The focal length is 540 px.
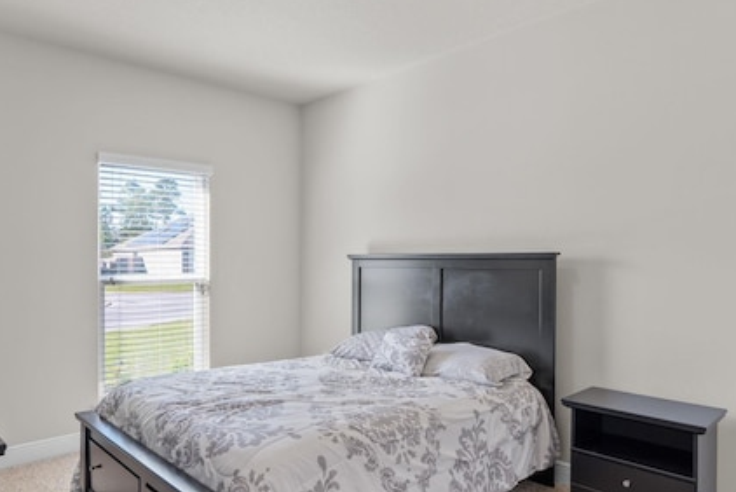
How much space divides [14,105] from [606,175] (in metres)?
3.50

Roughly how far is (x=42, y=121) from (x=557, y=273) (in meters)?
3.30

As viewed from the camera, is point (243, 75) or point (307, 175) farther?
point (307, 175)

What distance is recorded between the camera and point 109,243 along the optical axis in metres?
3.57

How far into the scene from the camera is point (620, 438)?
2.85 metres

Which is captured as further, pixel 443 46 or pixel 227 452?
pixel 443 46

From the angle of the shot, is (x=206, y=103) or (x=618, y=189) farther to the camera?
(x=206, y=103)

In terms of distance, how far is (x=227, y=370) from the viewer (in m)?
3.02

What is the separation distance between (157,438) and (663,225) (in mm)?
2650

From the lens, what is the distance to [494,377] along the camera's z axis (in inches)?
118

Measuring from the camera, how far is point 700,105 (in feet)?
9.40

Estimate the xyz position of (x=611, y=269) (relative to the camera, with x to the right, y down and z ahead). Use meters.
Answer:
(1.30, 0.13, 3.12)

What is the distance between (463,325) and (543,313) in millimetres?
516

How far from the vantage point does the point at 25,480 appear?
9.29 ft

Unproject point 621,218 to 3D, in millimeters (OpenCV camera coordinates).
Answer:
(1333, -139, 3088)

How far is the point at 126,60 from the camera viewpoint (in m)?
3.63

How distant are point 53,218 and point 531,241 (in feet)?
9.89

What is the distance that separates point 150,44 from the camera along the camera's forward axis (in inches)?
134

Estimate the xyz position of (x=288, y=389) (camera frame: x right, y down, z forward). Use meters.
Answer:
(-0.41, 0.73, 2.67)

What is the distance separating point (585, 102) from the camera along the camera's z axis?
3235 millimetres

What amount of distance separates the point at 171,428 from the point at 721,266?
262cm

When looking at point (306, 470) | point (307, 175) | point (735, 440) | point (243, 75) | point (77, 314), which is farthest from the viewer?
point (307, 175)

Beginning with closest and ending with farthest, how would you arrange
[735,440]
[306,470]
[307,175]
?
1. [306,470]
2. [735,440]
3. [307,175]
